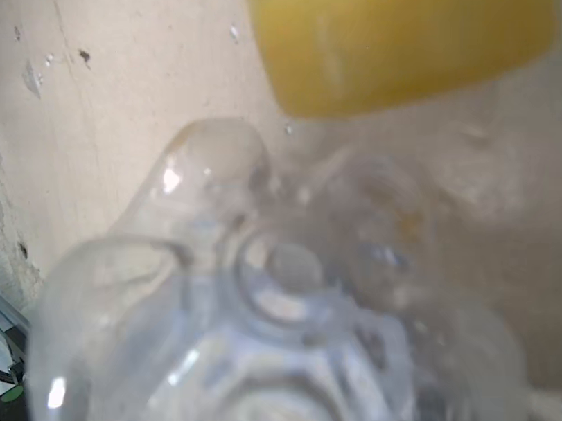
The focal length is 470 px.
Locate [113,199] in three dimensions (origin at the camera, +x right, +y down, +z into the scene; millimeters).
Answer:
(-70, -5, 192)

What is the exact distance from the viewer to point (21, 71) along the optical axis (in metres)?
0.214

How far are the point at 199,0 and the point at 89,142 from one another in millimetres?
98

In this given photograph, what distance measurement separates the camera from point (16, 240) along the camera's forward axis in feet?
1.075

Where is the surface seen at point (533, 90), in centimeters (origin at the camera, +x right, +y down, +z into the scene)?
(3.9, -1.8, 7.3)

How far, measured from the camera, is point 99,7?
0.147m

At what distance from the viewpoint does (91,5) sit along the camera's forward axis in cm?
15.0

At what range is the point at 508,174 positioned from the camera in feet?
0.265

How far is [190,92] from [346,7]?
0.321 feet

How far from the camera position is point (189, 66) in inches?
4.99

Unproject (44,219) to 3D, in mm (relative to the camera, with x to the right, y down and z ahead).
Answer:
(-138, 4, 267)

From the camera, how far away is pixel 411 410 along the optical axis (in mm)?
75

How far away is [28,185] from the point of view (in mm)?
267

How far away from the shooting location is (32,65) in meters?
0.201
